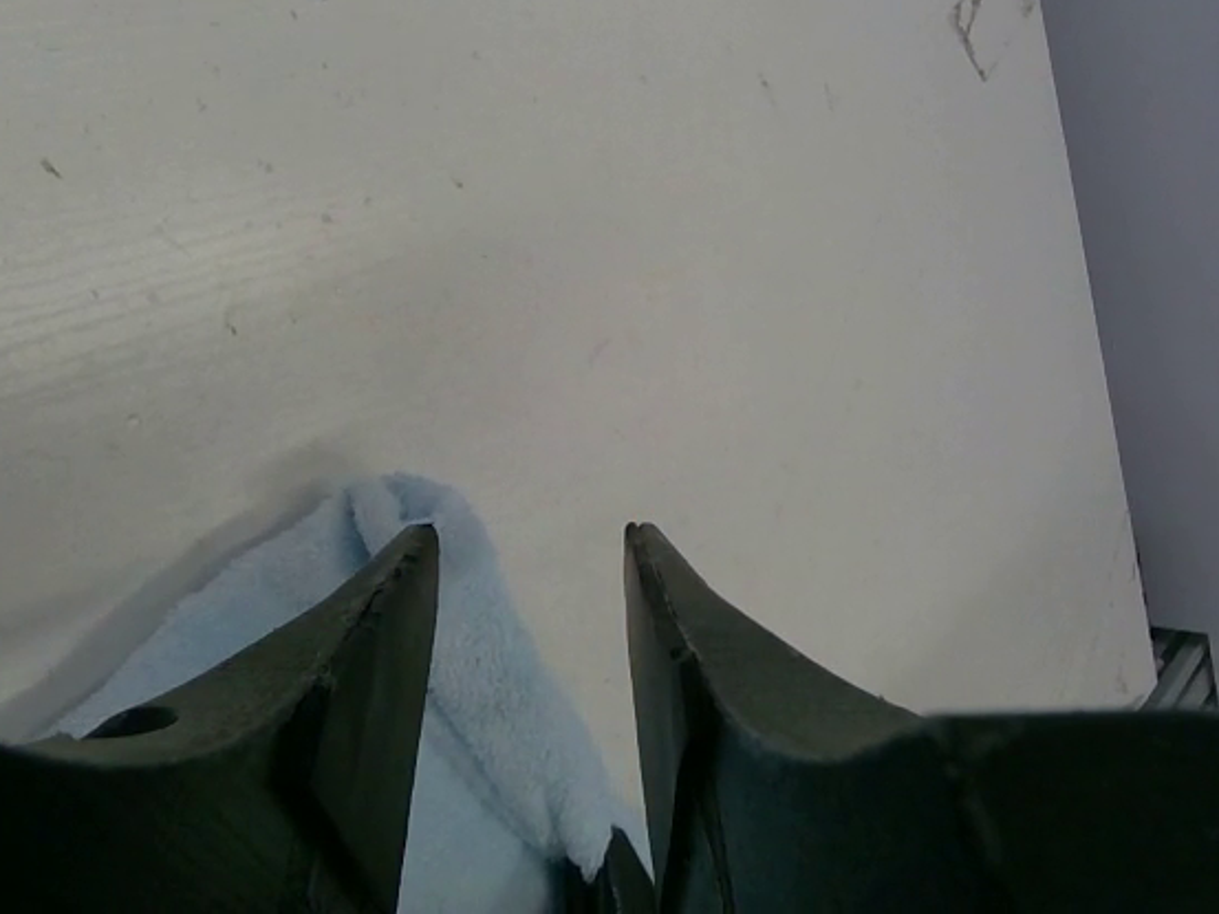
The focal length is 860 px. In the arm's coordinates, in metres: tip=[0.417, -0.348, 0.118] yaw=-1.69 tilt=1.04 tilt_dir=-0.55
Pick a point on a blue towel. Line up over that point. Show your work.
Blue towel: pixel (514, 798)
Spot straight below the gripper: (330, 501)
Gap right in the image ≈ 0.053 m
Gap up in the image ≈ -0.087 m
Image right, in the arm's axes = (cos(yaw), sin(yaw)) = (cos(-1.69), sin(-1.69)) = (-0.119, -0.993)
Image up, in the arm's axes = (-sin(yaw), cos(yaw)) = (0.993, -0.119)
Move = gap right × image right + gap up × image up = 0.053 × (-0.119, -0.993) + (-0.087) × (0.993, -0.119) = (-0.093, -0.042) m
New position = tip + move = (0.417, -0.348) + (-0.093, -0.042) = (0.324, -0.390) m
Distance to move = √((-0.093)² + (-0.042)²) = 0.102 m
Already lined up (within 0.02 m)? 0.102 ≥ 0.02, so no
